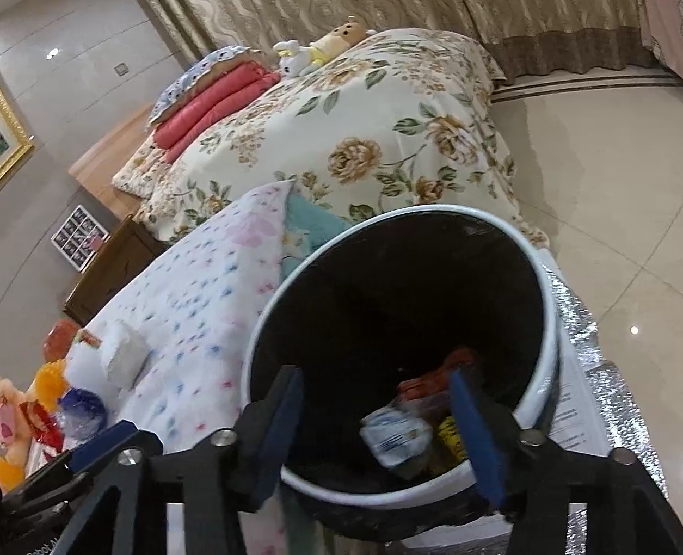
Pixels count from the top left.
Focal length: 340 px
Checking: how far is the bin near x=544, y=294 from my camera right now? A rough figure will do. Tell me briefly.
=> The bin near x=544, y=294 is at a depth of 14 centimeters.
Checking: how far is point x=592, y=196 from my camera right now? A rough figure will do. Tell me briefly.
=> Point x=592, y=196 is at a depth of 70 centimeters.
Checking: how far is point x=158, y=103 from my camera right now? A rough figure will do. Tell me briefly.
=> Point x=158, y=103 is at a depth of 122 centimeters.
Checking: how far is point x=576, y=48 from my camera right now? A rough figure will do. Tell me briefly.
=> Point x=576, y=48 is at a depth of 110 centimeters.
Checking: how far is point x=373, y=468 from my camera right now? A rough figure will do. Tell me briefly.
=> Point x=373, y=468 is at a depth of 23 centimeters.
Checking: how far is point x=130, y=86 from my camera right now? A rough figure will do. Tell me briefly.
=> Point x=130, y=86 is at a depth of 160 centimeters.
